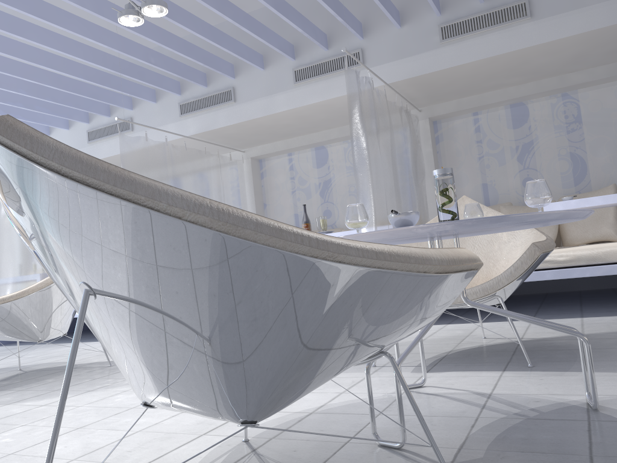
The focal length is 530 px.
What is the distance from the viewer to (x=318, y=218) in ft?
16.4

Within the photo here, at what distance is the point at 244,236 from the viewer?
28.9 inches

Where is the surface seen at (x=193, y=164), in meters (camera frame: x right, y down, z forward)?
(-1.22, -0.70, 5.64)

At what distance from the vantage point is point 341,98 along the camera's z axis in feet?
16.3

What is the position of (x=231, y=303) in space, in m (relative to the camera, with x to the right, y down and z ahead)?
(-0.11, 0.11, 0.79)

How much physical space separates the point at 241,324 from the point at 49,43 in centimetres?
436

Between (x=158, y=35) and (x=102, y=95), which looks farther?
(x=102, y=95)

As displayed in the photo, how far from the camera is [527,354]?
2.06 m

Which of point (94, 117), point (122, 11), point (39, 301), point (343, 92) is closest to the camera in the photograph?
point (39, 301)

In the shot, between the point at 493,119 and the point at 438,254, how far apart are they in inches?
196

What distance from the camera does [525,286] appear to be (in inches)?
201

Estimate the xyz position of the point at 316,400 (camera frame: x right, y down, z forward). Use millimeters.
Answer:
(26, 594, 1877)

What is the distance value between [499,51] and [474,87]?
80 centimetres

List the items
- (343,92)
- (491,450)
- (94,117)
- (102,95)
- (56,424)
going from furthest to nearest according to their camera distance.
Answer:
(94,117) → (102,95) → (343,92) → (491,450) → (56,424)

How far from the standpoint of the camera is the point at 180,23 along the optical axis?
4157 mm

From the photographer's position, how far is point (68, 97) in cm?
570

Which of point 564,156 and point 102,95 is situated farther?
point 102,95

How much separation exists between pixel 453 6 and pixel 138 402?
12.9 ft

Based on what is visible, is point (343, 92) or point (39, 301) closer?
point (39, 301)

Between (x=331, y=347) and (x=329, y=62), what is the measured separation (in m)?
4.43

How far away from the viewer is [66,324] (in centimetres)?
331

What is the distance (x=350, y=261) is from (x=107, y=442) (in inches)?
49.2

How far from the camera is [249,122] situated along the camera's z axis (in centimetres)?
541
